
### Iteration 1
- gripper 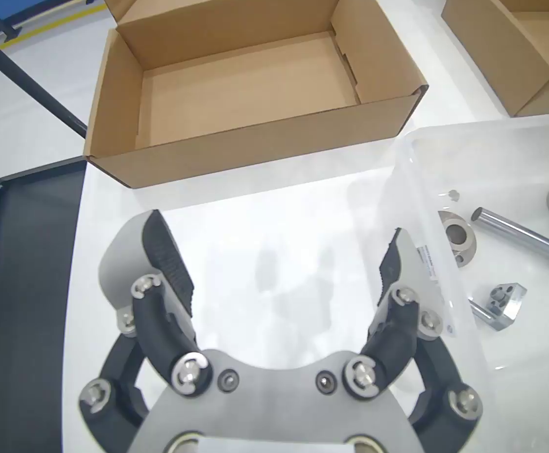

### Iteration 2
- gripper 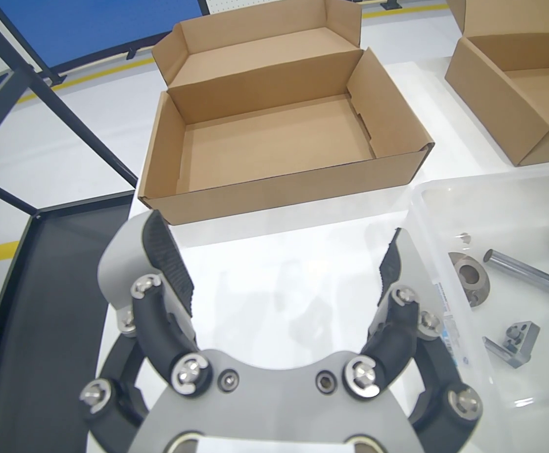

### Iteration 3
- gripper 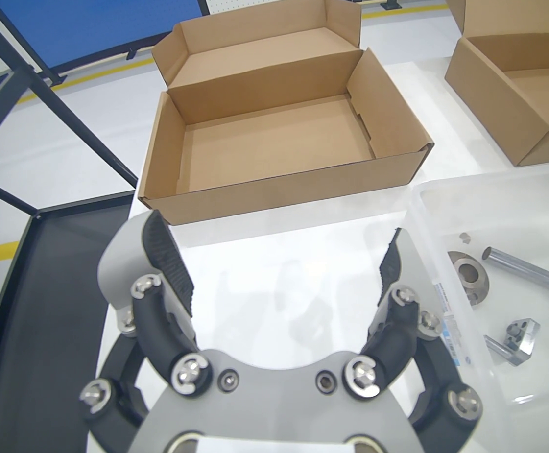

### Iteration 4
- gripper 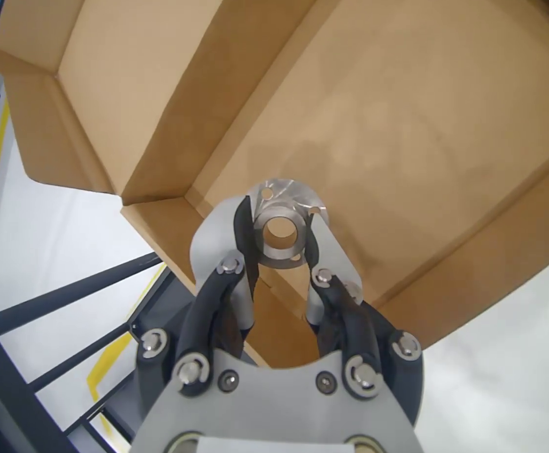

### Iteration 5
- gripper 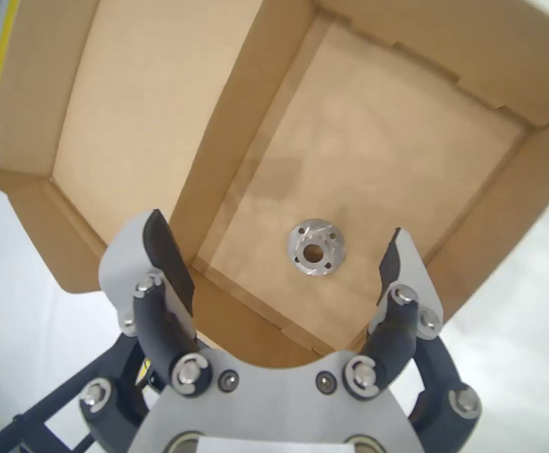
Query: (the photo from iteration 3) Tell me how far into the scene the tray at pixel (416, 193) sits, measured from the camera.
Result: 20.5 centimeters
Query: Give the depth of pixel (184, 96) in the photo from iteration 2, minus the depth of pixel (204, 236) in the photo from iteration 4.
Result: 23.4 centimeters
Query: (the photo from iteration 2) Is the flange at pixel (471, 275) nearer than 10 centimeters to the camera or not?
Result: No
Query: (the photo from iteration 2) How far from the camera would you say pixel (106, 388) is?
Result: 6.7 centimeters
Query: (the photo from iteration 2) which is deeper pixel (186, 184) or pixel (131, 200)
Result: Pixel (131, 200)
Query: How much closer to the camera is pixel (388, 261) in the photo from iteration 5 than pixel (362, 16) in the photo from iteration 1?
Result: 15.5 centimeters
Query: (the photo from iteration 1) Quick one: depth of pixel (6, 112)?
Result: 85.3 centimeters
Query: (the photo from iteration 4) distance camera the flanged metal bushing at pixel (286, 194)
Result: 13.6 centimeters
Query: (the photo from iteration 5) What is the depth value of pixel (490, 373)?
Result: 23.8 centimeters
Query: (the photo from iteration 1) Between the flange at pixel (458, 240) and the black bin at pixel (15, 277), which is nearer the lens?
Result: The flange
